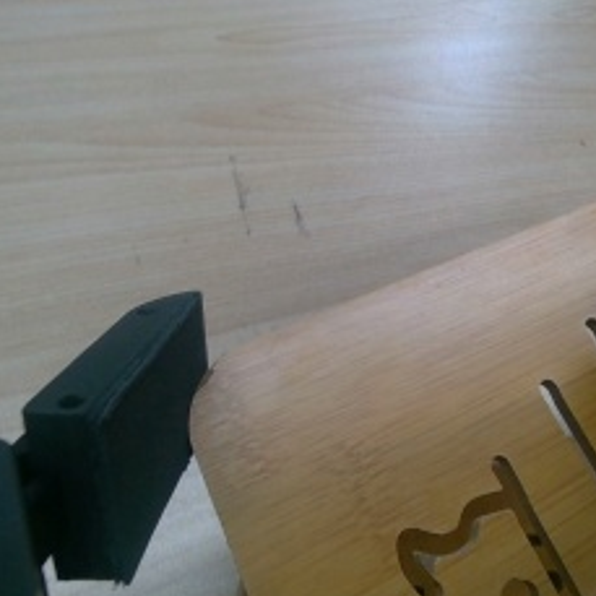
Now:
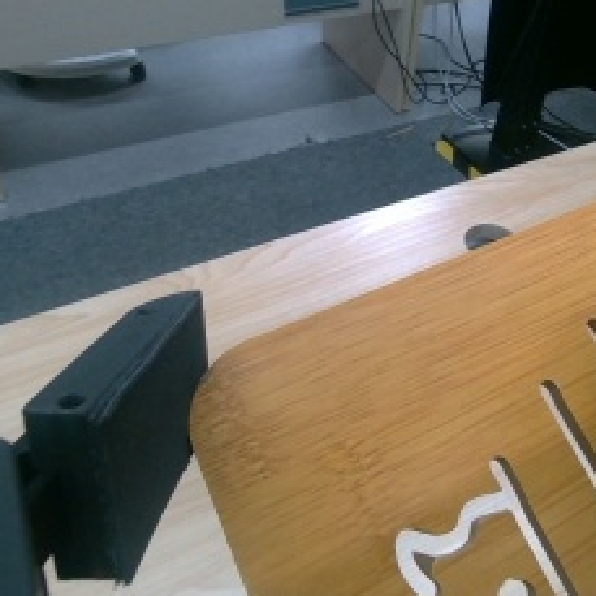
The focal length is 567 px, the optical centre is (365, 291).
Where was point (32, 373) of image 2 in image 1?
out of view
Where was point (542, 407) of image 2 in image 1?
moved
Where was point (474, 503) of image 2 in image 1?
moved
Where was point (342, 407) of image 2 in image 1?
moved
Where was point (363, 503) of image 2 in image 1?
moved
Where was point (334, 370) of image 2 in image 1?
moved
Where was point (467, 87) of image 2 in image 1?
out of view
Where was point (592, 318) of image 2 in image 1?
moved
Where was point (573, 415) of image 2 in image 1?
moved
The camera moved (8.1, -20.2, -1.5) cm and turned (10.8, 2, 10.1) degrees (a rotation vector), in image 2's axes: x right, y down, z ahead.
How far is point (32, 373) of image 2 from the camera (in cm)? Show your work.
Same point in image 1: out of view, so can't triangulate
Depth by eye: about 38.7 cm
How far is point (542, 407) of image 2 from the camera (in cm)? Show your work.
Same point in image 1: it moved, so can't triangulate
Depth by eye: about 9.0 cm
